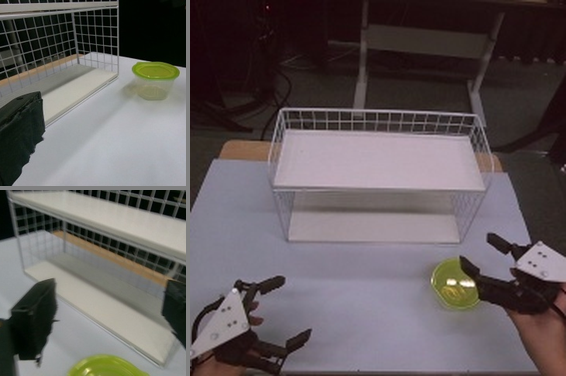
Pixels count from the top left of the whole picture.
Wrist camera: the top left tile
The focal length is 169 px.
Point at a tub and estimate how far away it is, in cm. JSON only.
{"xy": [155, 80], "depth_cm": 34.5}
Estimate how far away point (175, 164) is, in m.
0.24
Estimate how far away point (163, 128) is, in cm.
30.2
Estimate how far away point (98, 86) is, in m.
0.42
